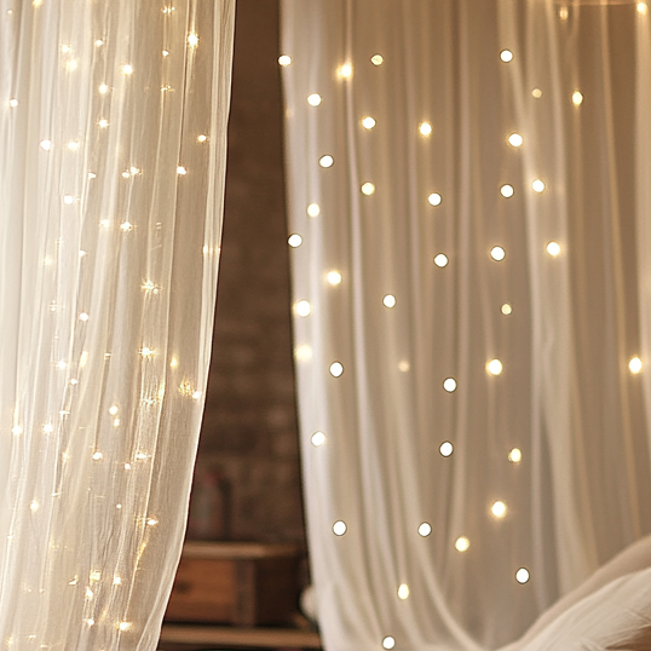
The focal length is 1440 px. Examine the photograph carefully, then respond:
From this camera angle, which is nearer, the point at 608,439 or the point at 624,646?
the point at 624,646

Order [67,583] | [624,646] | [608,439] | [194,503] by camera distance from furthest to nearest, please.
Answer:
[194,503], [608,439], [624,646], [67,583]

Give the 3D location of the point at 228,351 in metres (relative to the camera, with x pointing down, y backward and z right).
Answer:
(0.12, -6.41, -0.43)

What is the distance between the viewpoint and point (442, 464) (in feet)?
13.7

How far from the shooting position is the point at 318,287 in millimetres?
4205

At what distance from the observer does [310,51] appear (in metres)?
4.21

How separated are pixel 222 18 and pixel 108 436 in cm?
71

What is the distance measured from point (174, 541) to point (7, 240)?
63cm

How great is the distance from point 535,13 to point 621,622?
202 cm

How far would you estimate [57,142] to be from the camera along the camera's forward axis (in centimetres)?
247

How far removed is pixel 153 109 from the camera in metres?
2.38

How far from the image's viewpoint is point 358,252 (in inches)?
166

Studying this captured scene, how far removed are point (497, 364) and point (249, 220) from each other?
246 cm

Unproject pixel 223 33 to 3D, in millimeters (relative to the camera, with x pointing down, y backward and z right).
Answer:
(-478, -2416, -168)

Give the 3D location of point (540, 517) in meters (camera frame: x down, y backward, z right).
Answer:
(0.55, -4.12, 0.62)

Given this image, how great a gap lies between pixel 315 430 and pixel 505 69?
119 cm

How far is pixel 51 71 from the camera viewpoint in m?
2.53

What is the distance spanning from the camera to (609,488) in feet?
13.4

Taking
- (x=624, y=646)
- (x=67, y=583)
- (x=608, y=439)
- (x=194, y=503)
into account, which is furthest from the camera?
(x=194, y=503)

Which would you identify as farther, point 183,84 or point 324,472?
point 324,472

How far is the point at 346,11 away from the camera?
4.23 metres

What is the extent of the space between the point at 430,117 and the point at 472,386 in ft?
2.62

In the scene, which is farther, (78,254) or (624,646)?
(624,646)
